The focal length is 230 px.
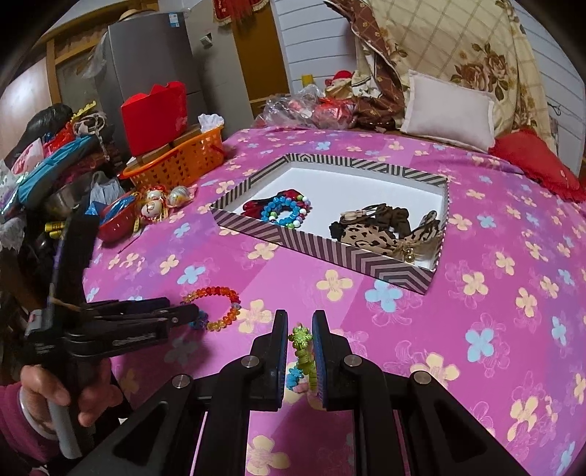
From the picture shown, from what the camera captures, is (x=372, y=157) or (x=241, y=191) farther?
(x=372, y=157)

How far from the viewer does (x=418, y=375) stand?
0.206ft

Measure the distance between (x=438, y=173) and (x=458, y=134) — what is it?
0.472m

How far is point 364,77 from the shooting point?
758 millimetres

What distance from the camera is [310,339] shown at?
0.123 m

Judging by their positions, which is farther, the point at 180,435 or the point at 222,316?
the point at 222,316

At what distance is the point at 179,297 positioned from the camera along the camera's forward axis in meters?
0.262

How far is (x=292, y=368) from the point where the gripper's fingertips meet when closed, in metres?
0.073

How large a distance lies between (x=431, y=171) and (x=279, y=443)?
1.715ft

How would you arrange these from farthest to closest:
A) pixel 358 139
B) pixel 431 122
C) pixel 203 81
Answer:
1. pixel 203 81
2. pixel 431 122
3. pixel 358 139

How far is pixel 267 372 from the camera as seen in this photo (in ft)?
0.244

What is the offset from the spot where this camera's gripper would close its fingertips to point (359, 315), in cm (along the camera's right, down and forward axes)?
(6.1, 1.6, 7.5)

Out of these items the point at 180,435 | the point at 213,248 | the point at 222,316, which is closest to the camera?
the point at 180,435

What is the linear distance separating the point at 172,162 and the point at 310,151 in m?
0.363

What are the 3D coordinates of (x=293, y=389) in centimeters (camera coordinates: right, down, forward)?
(-0.1, 10.6, 16.3)

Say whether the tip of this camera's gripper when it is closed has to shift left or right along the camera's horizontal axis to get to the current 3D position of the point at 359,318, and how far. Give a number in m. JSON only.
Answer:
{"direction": "right", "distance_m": 0.060}

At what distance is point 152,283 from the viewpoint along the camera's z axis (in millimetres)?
291

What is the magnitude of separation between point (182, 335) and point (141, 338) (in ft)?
0.318

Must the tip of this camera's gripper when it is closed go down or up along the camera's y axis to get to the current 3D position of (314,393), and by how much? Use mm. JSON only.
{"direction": "down", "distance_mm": 70}

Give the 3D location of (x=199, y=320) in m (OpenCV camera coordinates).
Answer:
(-0.106, 0.067, 0.230)

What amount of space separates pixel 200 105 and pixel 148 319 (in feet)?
5.007

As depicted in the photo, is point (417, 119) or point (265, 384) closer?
point (265, 384)

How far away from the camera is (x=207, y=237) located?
1.136 feet

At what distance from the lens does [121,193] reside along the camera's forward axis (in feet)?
3.032

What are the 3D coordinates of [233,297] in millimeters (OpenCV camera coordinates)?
(-70, 42, 247)

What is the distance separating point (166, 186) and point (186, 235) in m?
0.232

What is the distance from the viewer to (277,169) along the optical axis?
0.440 metres
